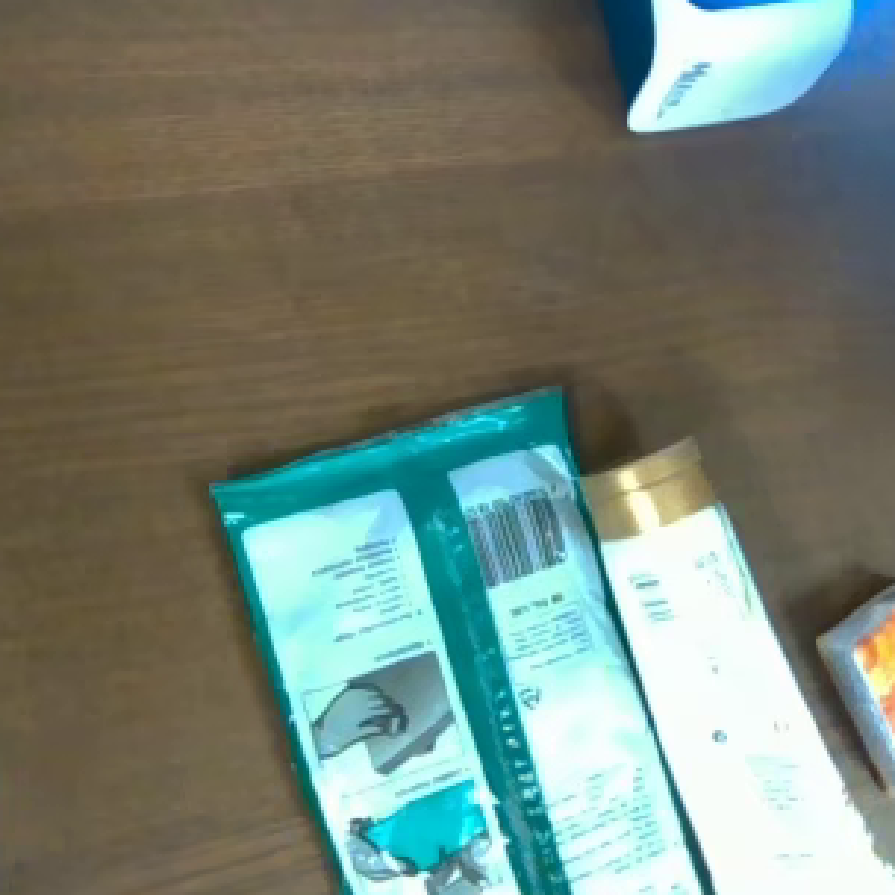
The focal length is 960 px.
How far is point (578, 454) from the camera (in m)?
0.396
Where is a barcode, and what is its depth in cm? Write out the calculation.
Location: (516, 534)
Opposite edges: (475, 549), (559, 523)
Size in pixels = sqrt((559 - 475)^2 + (549 - 523)^2) = 88 px
Real size: about 3.5 cm
Depth = focal length * real size / size in pixels = 960 * 3.5 / 88 = 38.2 cm
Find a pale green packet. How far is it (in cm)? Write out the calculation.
Location: (478, 766)
Opposite edges: (293, 751), (624, 656)
Size in pixels = sqrt((624 - 293)^2 + (751 - 656)^2) = 344 px
Real size: about 13.0 cm
Depth = focal length * real size / size in pixels = 960 * 13.0 / 344 = 36.3 cm
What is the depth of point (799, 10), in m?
0.377
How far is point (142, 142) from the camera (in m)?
0.379
